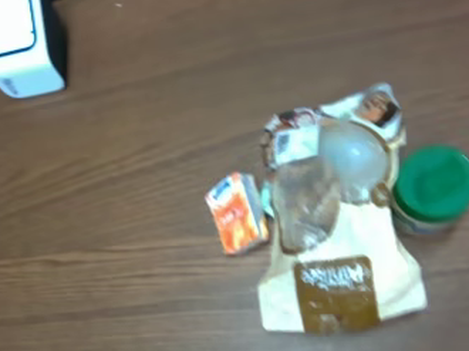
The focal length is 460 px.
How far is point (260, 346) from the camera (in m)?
0.479
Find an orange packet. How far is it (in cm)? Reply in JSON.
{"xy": [233, 199], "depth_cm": 48.1}
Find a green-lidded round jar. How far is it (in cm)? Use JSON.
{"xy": [435, 188], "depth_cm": 39.2}
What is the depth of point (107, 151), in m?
0.582
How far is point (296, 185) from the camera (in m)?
0.444
